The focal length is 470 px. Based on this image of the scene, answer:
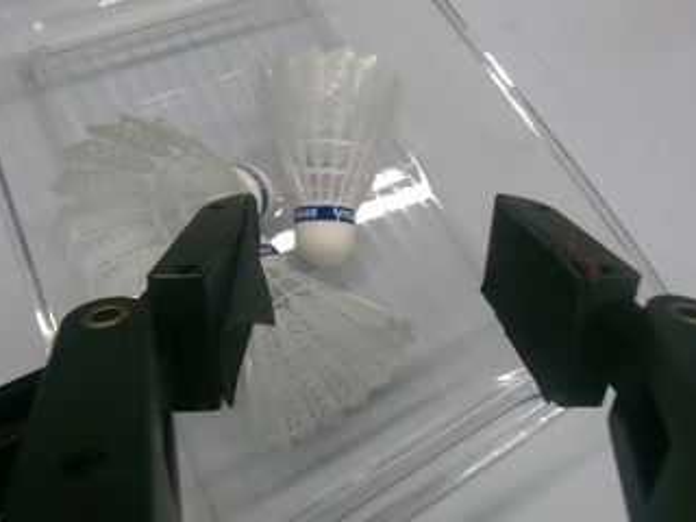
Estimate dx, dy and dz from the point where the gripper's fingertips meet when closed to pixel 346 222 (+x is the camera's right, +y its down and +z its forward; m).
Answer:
(-0.006, -0.011, 0.082)

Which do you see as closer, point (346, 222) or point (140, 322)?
point (140, 322)

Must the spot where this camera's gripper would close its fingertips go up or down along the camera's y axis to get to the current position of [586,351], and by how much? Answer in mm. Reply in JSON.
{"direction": "down", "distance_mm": 20}

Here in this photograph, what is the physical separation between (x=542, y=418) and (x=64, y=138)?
0.819ft

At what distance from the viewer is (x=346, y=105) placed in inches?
7.08

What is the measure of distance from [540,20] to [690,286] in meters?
0.177

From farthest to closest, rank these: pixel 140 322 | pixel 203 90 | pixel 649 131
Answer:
pixel 649 131 > pixel 203 90 > pixel 140 322

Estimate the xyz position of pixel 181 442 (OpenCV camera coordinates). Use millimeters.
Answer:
(-64, 69, 180)

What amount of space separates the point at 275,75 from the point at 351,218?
6.2 cm

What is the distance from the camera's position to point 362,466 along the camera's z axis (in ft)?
0.604

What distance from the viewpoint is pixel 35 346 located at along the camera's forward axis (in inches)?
7.34

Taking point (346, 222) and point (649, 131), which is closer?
point (346, 222)

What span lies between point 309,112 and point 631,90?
21.0 cm

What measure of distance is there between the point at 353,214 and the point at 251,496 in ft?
0.379

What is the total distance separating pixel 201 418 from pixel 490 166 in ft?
0.593

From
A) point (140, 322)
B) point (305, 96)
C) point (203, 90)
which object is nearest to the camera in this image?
point (140, 322)

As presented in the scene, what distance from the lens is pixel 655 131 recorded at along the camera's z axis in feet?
0.870

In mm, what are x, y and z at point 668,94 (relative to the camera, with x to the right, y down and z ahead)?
(190, -99, 277)

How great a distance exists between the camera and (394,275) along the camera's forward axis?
215mm

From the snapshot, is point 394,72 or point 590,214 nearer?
point 394,72

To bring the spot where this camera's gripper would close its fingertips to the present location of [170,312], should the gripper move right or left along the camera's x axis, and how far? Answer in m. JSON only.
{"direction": "left", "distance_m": 0.034}

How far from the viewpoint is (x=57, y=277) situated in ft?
0.645

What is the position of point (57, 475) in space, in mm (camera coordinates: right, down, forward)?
(-31, 23, 50)

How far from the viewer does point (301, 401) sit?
181 millimetres

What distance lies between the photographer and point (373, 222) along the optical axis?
0.732 ft

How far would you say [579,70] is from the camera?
0.275 metres

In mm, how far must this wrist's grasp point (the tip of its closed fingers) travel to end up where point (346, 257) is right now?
89
